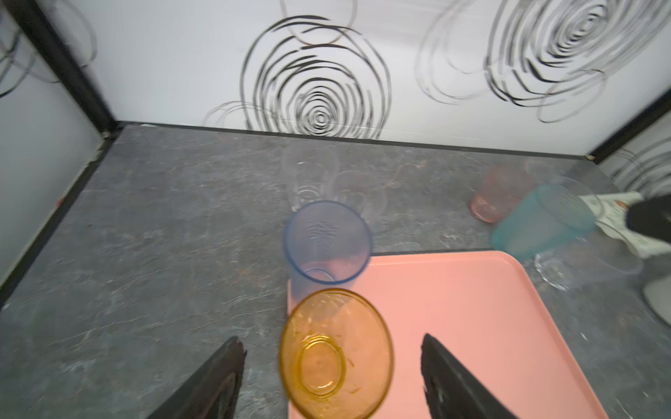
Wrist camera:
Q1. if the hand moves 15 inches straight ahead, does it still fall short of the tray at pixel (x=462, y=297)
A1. No.

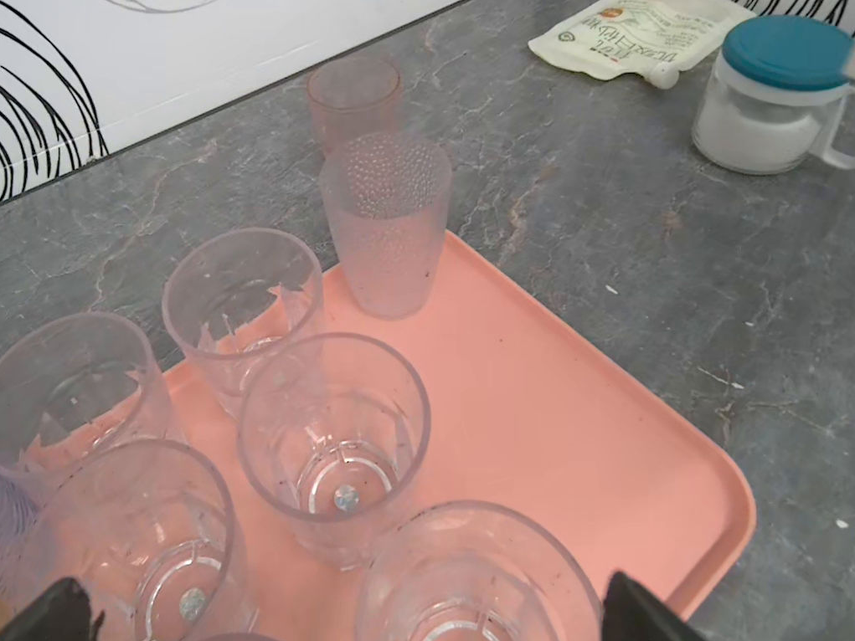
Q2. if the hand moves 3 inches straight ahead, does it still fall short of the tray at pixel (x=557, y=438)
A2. Yes.

